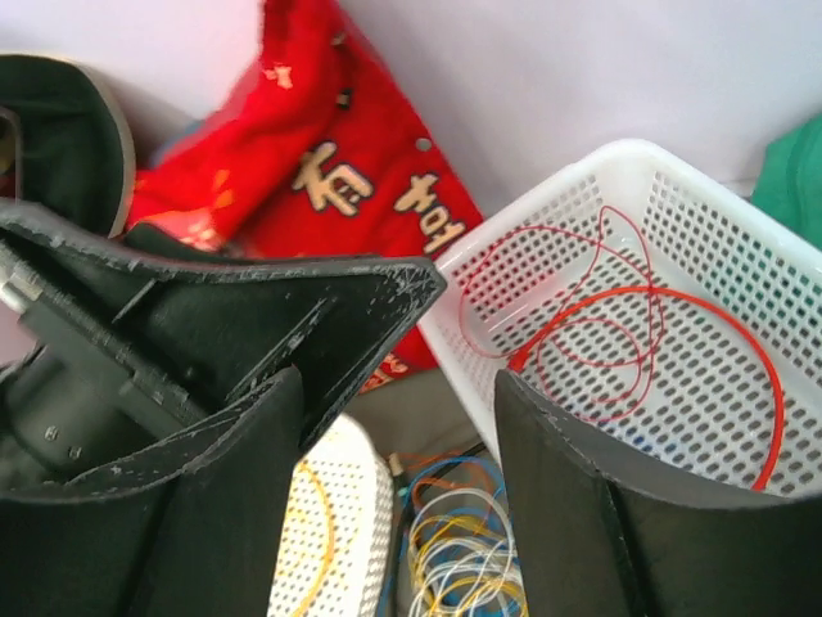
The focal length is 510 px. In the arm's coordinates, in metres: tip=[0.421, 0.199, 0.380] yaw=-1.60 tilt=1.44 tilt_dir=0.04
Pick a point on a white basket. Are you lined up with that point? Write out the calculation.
White basket: at (703, 418)
Going straight down, the gripper lands at: (590, 536)
Gap right in the picture: about 0.109 m
Gap up in the picture: about 0.084 m
Picture right, in the arm's axes = (cos(yaw), sin(yaw)) = (cos(-1.60), sin(-1.60)) = (-0.029, -1.000)
Picture up, in the arm's axes = (-sin(yaw), cos(yaw)) = (1.000, -0.029)
Move = gap right * picture right + gap up * picture up = 0.109 * (-0.029, -1.000) + 0.084 * (1.000, -0.029) = (0.081, -0.111) m
New position = tip + move = (0.421, 0.199) + (0.081, -0.111) = (0.502, 0.088) m
Distance to move = sqrt(0.081^2 + (-0.111)^2) = 0.137 m
Lined up (within 0.02 m)? 0.137 >= 0.02, so no
